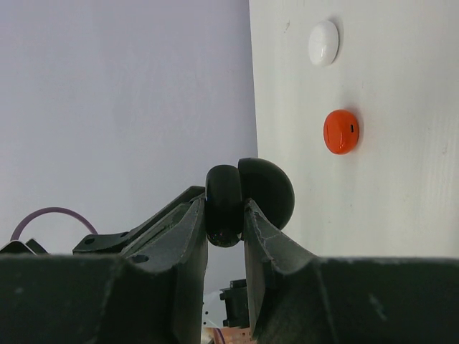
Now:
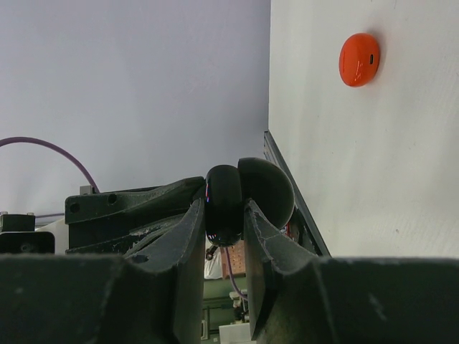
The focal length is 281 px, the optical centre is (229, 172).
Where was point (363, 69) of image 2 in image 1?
[346, 138]
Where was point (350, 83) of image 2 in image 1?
[336, 151]
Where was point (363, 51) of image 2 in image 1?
[343, 124]
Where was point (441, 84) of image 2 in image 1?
[416, 142]
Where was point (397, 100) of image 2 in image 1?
[381, 161]
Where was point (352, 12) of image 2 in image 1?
[329, 96]
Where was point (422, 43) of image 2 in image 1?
[393, 112]
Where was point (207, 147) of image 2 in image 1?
hidden
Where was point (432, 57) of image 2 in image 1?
[404, 122]
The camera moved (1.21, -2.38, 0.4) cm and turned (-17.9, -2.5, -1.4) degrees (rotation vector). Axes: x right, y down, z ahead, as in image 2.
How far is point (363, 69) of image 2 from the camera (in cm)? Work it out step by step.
Same point in image 1: (346, 138)
Lens distortion: small
Corrected for the turn = (346, 138) rotated by (17.9, 2.5, 1.4) degrees = (375, 44)
Parallax in y = 44 − 69 = -25 px
Pixels from centre = 44 − 172 = -128 px
Depth = (focal length × move down − pixels from centre × move ahead) ÷ parallax = (281 × (-2.38) − (-128) × 0.4) ÷ (-25) = (-668.78 − (-51.2)) ÷ (-25) = -617.58 ÷ (-25) = 24.7 cm
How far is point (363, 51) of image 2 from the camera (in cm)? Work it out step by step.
Same point in image 1: (343, 124)
Lens distortion: small
Corrected for the turn = (343, 124) rotated by (17.9, 2.5, 1.4) degrees = (374, 27)
Parallax in y = 27 − 51 = -24 px
Pixels from centre = 27 − 172 = -145 px
Depth = (focal length × move down − pixels from centre × move ahead) ÷ parallax = (281 × (-2.38) − (-145) × 0.4) ÷ (-24) = (-668.78 − (-58)) ÷ (-24) = -610.78 ÷ (-24) = 25.4 cm
